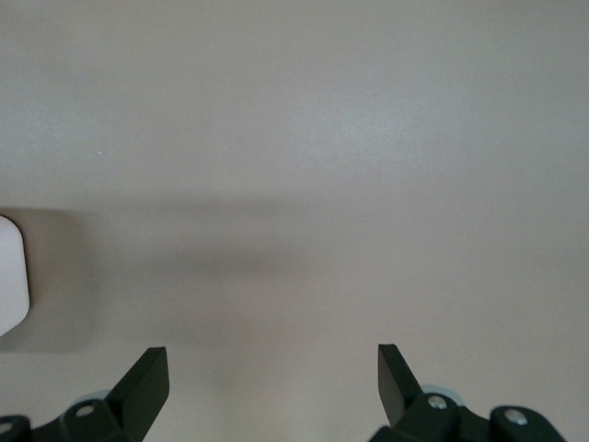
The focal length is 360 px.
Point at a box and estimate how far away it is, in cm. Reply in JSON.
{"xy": [11, 277], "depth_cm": 55.2}
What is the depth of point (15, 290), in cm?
55.9
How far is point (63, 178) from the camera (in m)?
0.57
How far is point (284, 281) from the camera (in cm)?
59.6
